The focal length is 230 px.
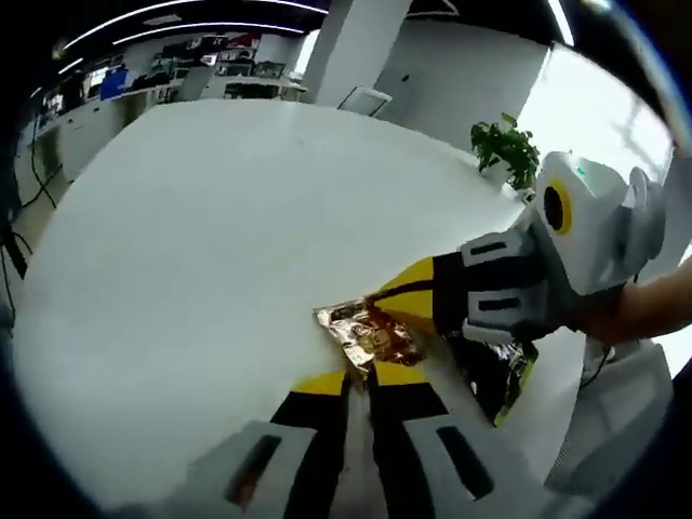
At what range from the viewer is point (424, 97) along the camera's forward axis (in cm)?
239.1

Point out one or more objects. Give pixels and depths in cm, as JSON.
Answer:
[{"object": "round white table", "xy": [216, 238], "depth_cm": 17.0}, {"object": "potted green plant", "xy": [503, 148], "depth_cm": 70.2}, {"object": "crinkled gold foil sachet", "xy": [371, 334], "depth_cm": 14.9}]

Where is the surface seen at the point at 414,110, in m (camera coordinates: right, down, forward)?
(0.867, -2.028, 2.578)

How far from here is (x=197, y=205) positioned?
0.19m

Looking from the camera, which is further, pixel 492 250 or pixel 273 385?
pixel 492 250

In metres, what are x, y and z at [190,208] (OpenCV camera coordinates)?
(-0.161, -0.051, 0.184)

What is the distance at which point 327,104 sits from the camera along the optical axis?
228.3 centimetres

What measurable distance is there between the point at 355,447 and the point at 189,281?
15.4 centimetres

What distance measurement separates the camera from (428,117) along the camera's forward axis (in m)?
2.46

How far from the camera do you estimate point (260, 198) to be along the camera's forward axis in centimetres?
22.7

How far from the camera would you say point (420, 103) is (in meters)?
2.47

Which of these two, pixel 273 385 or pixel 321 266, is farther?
pixel 321 266

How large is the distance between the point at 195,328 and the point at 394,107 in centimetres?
359.7

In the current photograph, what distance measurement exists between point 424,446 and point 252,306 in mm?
131

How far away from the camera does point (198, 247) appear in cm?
15.8

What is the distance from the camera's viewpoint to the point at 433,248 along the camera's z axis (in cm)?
26.0

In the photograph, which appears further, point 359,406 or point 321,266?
point 321,266

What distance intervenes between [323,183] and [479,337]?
0.837ft
